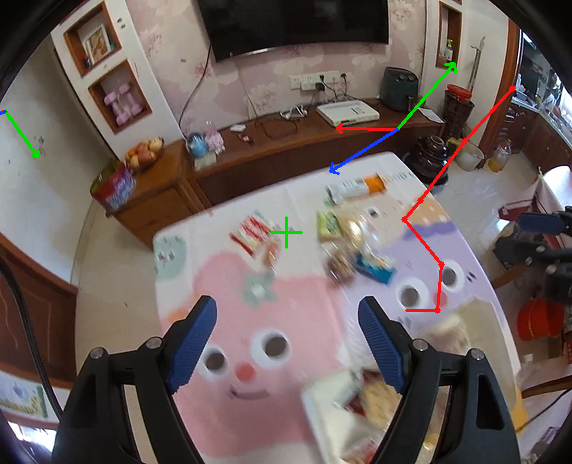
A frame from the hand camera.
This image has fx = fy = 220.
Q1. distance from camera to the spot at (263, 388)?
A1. From where the picture was taken, the spot at (263, 388) is about 29.8 centimetres away.

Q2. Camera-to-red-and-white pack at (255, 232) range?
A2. From the lens, the red-and-white pack at (255, 232) is about 44.7 centimetres away.

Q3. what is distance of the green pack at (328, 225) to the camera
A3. The range from the camera to the green pack at (328, 225) is 41.1 centimetres.

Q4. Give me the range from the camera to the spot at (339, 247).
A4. The spot at (339, 247) lies at roughly 37.9 centimetres from the camera.

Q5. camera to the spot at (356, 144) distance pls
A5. The spot at (356, 144) sits 117.2 centimetres from the camera.

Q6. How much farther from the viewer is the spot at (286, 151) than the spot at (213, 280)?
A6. The spot at (286, 151) sits deeper in the scene than the spot at (213, 280), by 70.5 centimetres.

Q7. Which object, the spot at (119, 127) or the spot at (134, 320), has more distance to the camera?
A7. Comparing the spot at (134, 320) and the spot at (119, 127), the more distant object is the spot at (134, 320).

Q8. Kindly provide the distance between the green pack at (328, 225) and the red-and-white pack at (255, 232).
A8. The distance separating the green pack at (328, 225) and the red-and-white pack at (255, 232) is roughly 14.8 centimetres.

